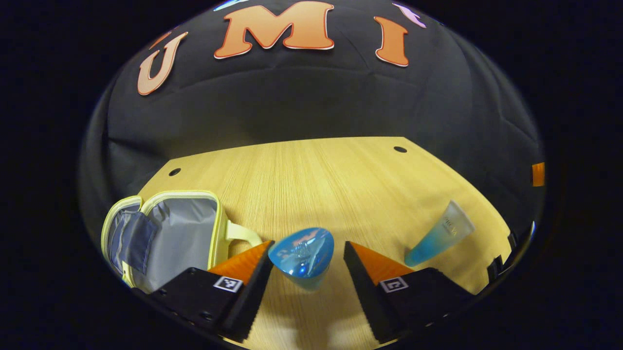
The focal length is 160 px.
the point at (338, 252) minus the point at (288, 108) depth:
-24.8 cm
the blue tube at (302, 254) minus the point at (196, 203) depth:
-13.4 cm
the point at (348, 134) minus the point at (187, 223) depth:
34.0 cm
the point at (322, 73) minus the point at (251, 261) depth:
29.3 cm
